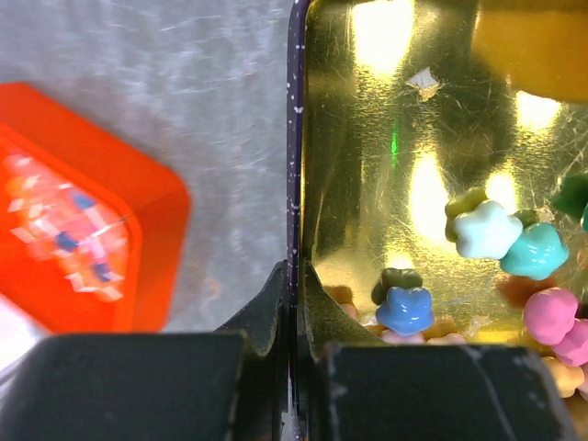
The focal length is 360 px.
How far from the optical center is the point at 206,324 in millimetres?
318

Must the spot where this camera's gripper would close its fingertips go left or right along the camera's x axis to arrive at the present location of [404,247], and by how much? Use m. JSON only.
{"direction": "right", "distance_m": 0.053}

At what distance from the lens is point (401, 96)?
0.143 meters

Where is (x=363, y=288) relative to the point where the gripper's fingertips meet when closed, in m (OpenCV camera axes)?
(0.034, 0.015, 0.033)

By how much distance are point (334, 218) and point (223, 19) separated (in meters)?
0.125

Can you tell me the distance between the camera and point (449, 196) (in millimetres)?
162

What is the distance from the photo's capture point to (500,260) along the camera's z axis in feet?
0.574

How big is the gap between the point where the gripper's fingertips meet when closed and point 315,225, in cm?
2.6

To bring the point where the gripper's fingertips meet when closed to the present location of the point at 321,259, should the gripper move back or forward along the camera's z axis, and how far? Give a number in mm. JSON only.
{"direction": "forward", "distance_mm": 26}

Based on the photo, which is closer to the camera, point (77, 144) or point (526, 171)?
point (526, 171)

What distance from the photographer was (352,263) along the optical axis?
0.177 meters

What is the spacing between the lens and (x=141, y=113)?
0.244 metres

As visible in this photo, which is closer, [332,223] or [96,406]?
[96,406]

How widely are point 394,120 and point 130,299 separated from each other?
8.35 inches

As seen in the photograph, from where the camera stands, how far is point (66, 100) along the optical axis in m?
0.267

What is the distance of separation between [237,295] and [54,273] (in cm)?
21.4

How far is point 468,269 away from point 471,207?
3.4 cm

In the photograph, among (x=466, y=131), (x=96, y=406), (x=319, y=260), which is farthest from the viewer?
(x=319, y=260)

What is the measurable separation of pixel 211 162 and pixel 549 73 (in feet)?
0.609

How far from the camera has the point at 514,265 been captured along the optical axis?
0.170m

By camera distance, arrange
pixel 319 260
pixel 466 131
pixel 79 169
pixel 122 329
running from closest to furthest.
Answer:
pixel 466 131
pixel 319 260
pixel 79 169
pixel 122 329

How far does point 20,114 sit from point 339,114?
0.230 metres

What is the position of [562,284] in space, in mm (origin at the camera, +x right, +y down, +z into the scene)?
(134, 32, 180)

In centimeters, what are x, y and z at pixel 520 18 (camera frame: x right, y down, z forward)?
(8.3, -7.6, 13.4)

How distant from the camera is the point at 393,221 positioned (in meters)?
0.168

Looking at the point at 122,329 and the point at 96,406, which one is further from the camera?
the point at 122,329

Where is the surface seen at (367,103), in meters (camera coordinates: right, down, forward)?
(0.027, -0.048, 0.144)
